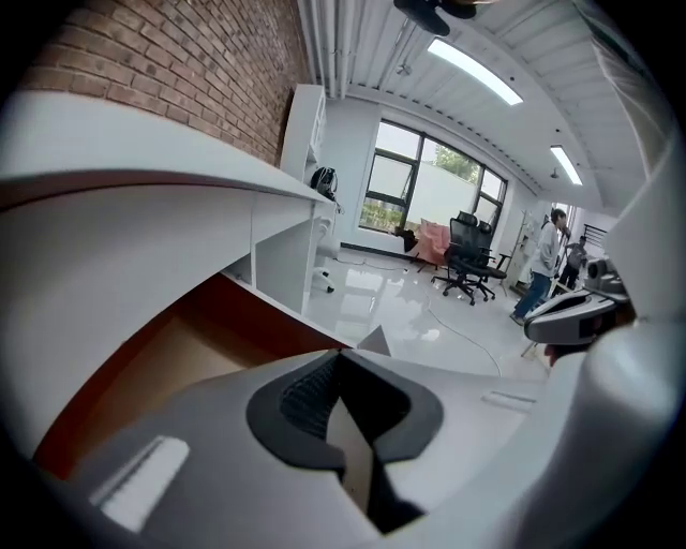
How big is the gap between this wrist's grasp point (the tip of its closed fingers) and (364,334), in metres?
1.004

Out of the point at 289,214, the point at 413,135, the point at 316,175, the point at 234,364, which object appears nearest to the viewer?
the point at 234,364

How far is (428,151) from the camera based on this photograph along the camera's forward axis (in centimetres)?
253.9

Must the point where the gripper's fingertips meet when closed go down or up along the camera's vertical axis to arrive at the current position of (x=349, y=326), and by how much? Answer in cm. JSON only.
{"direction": "down", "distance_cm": 31.3}

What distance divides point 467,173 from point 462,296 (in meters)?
2.900

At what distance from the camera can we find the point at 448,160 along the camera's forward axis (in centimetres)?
260.6

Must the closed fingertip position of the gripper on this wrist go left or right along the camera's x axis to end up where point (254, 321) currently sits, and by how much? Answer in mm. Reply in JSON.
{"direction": "left", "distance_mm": 138}

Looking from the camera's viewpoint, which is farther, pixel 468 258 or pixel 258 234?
pixel 468 258

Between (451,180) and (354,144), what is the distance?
2.221 metres

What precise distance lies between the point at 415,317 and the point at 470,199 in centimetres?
354.1

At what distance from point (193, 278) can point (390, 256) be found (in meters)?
3.182

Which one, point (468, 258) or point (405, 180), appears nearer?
point (468, 258)

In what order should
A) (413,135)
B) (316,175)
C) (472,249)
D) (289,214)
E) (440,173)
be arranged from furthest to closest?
(440,173) > (413,135) > (472,249) > (316,175) > (289,214)

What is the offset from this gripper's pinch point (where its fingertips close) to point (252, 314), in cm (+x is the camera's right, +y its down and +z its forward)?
(-13.8, 0.9, 11.4)

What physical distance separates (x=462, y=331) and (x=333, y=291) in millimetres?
1244

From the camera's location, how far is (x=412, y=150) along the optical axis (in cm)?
254.0

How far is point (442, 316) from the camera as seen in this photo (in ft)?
4.578

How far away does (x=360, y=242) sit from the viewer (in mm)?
2986

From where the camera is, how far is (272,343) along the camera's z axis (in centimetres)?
24.7

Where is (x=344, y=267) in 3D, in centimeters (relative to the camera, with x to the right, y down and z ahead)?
(7.6, -7.2, 206.6)

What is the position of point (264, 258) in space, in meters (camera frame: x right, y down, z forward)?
(-0.354, -0.068, 0.731)

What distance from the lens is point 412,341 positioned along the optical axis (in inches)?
40.95

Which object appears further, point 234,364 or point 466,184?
point 466,184

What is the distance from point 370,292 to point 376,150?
8.711 ft

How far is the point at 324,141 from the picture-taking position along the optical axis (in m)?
2.219

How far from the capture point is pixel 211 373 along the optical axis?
17.0cm

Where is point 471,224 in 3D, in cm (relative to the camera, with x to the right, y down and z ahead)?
(197.4, -72.5, 197.1)
